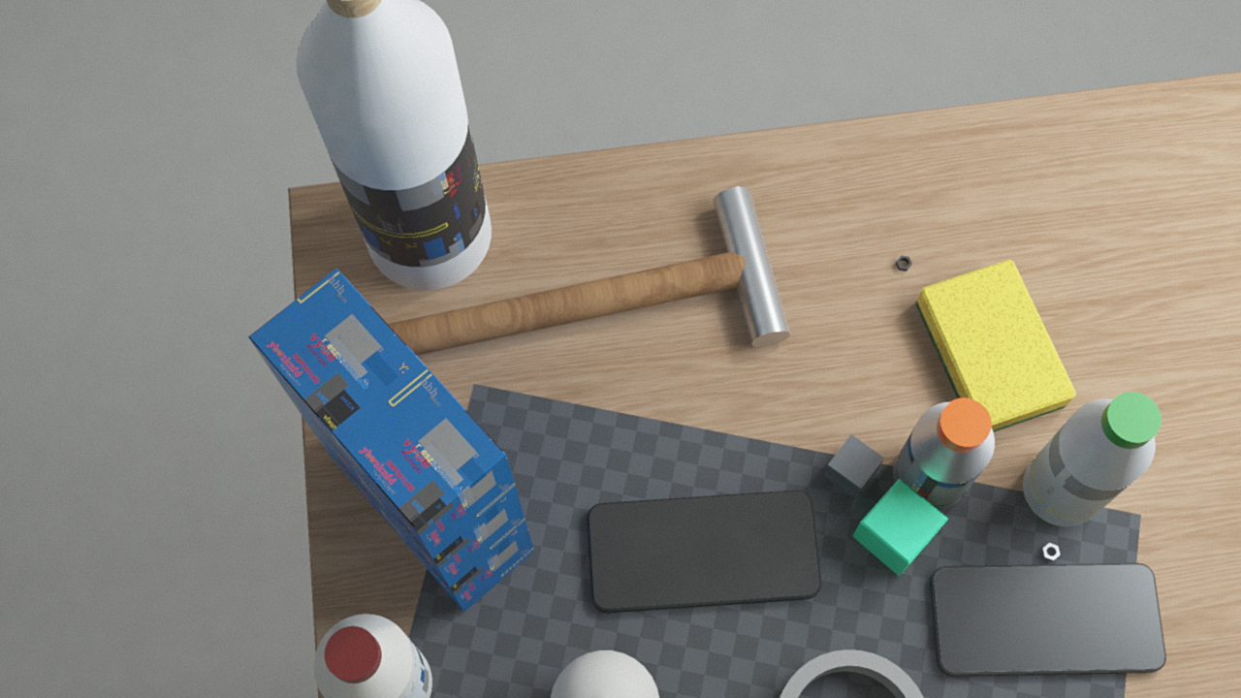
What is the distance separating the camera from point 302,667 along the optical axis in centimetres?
187.7

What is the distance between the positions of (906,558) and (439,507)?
32.5 cm

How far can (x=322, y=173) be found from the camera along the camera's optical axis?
212.0cm

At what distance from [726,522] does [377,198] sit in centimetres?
30.4

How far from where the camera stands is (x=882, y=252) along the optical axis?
104.6 cm

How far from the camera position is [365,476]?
0.790 m

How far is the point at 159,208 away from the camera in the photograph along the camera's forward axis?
2103mm

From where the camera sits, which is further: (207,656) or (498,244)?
(207,656)

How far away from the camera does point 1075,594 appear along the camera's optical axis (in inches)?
37.46

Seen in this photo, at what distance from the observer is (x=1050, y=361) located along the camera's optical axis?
0.989m

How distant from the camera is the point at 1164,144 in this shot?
107.3 cm

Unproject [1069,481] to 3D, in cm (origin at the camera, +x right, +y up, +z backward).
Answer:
(27.1, -8.0, -90.2)

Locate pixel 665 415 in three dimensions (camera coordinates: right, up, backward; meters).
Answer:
(0.030, -0.045, -1.006)

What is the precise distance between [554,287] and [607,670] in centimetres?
28.2

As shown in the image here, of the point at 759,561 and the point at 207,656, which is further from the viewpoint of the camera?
the point at 207,656

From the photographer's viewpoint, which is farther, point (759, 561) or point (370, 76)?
point (759, 561)

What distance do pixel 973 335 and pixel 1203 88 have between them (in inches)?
10.93
